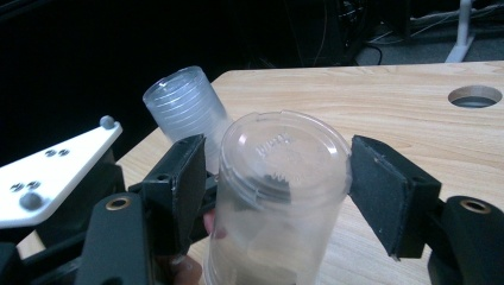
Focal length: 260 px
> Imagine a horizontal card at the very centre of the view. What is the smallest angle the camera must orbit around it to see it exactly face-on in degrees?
56 degrees
